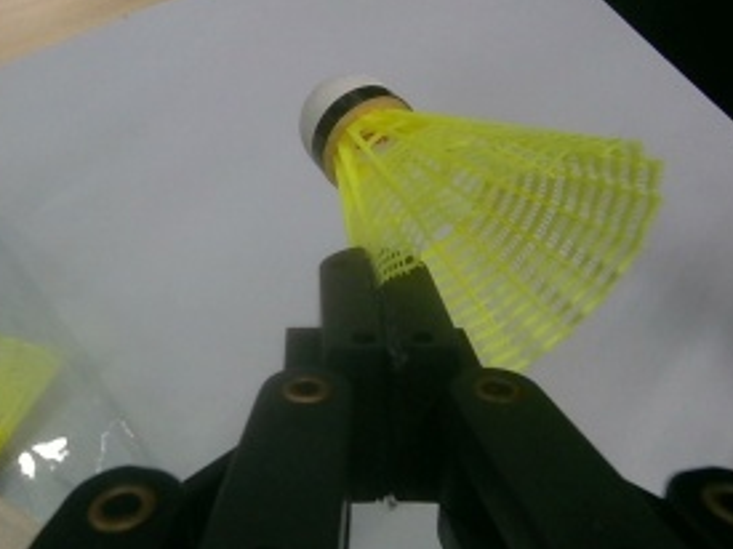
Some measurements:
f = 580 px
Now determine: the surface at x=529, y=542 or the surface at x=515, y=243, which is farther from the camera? the surface at x=515, y=243
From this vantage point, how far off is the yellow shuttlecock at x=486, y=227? 11.2 cm
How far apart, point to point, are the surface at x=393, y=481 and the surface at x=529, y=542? 3.3 cm
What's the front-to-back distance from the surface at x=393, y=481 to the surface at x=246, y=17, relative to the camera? 32.0 cm
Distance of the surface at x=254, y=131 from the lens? 37.1 cm
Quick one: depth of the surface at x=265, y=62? 39.5 cm
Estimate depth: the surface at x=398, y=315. 9.0 cm
